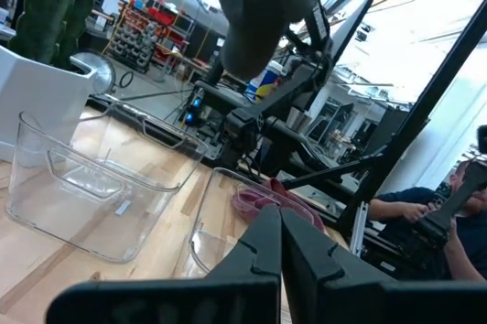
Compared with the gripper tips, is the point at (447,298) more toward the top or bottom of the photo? bottom
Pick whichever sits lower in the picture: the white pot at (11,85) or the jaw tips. the jaw tips
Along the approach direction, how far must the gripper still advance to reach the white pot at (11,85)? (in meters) 0.269
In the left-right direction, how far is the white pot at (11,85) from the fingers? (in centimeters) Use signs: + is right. -30.6
